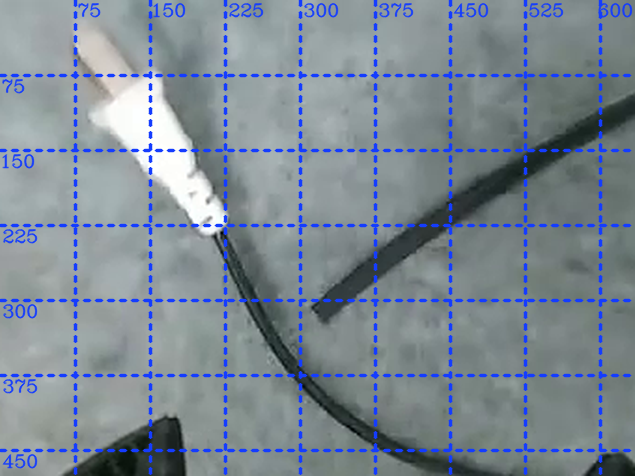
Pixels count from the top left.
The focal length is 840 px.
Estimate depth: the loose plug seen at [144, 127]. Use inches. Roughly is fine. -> 7 in
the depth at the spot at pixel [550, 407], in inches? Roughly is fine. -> 9 in
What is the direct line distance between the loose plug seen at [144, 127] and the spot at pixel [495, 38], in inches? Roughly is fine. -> 3 in
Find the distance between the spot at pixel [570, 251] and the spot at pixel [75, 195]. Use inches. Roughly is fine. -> 5 in
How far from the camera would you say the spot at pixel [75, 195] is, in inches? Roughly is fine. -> 8 in
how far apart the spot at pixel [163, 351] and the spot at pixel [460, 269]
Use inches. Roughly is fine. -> 3 in
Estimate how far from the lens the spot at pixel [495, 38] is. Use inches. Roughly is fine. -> 8 in
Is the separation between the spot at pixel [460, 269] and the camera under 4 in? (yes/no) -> No
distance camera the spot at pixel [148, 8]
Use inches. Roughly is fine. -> 8 in
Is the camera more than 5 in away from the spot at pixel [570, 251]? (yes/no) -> Yes
